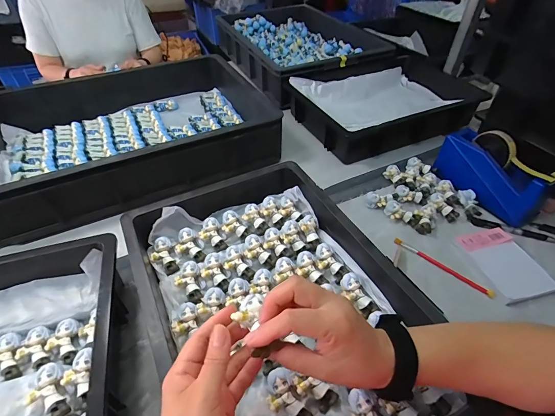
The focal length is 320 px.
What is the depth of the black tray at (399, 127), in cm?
83.3
